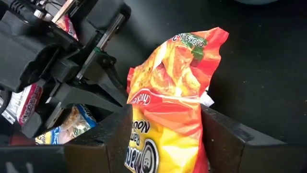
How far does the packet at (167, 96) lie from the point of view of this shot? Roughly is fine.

Its depth is about 10 cm.

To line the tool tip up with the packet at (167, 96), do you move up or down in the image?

Up, in its own frame.

